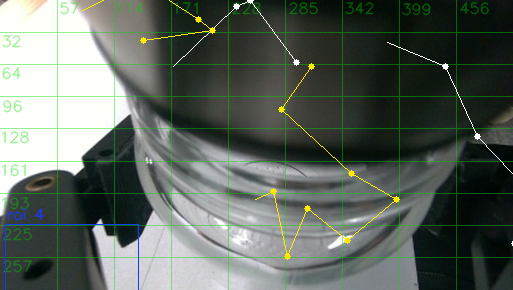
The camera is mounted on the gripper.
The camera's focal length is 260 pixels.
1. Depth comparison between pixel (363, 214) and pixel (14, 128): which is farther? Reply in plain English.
Pixel (14, 128) lies farther out.
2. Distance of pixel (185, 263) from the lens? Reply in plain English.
It's 8.0 inches away.
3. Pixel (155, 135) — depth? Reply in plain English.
The camera is 3.2 inches from pixel (155, 135).
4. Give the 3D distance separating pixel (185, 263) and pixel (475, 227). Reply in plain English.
They're about 7.4 inches apart.
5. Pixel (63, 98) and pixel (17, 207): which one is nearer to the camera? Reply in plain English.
Closer: pixel (17, 207)
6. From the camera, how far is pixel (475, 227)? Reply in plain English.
It's 2.8 inches away.
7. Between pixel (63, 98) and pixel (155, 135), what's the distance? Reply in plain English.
11.5 inches
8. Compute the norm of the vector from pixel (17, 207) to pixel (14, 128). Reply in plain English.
~11.5 inches
